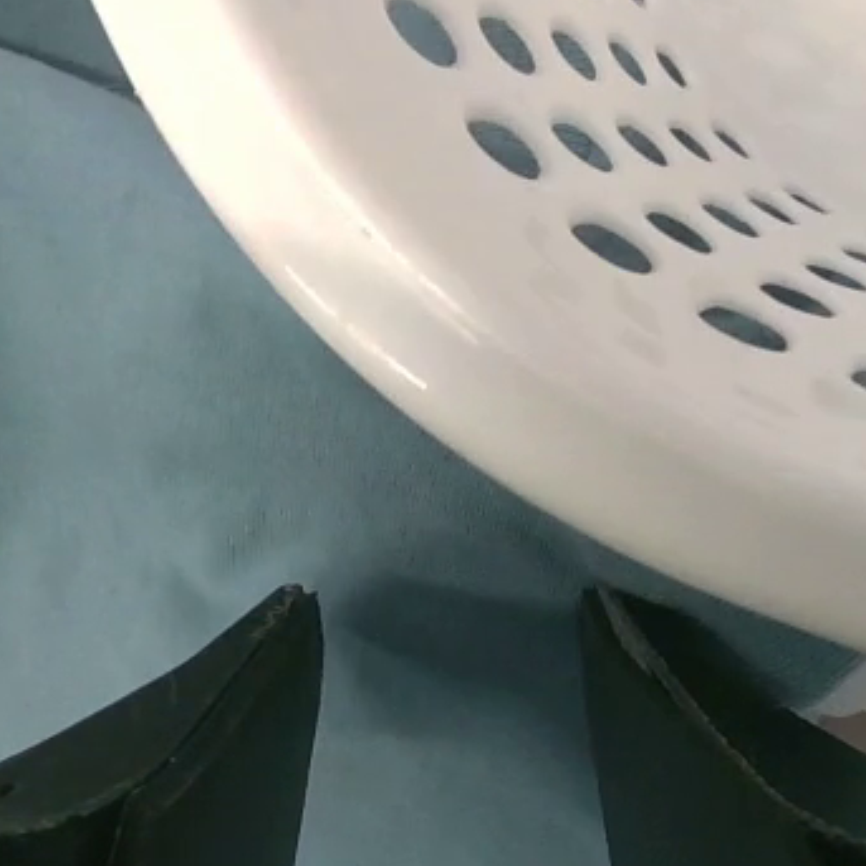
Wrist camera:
1. Would the cloth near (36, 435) remain out ahead of the end effector after it moves 2.1 cm forward?
yes
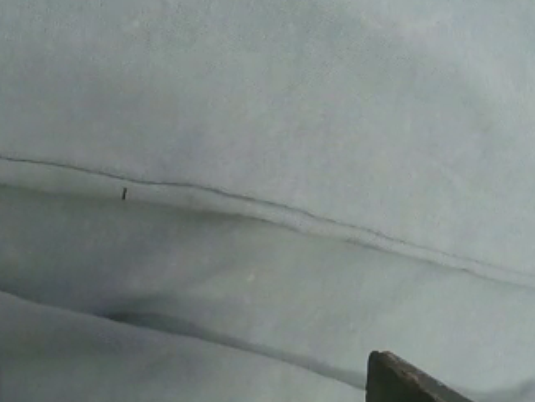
2. Would the cloth near (186, 135) remain out ahead of the end effector after it moves 3 cm forward?
yes
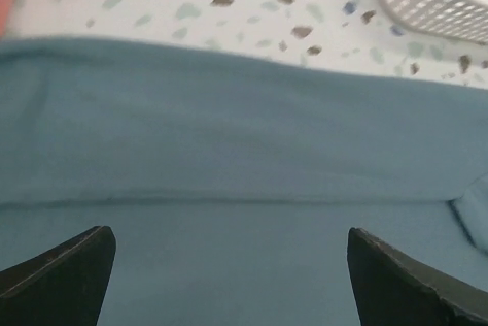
3. Would the blue cloth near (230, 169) remain out ahead of the end effector after it moves 6.5 cm forward?
yes
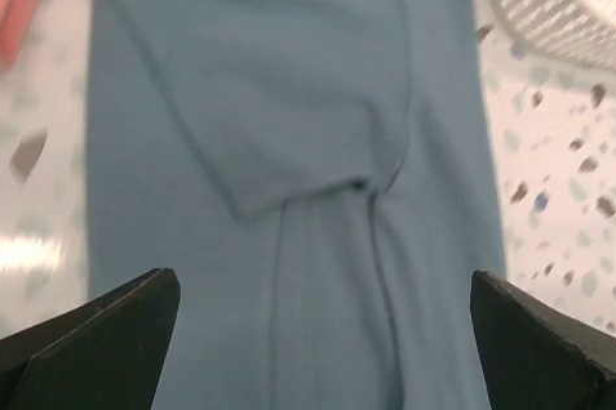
4. Would the cloth near (288, 155) remain out ahead of the end effector after it moves 7 cm forward?
yes
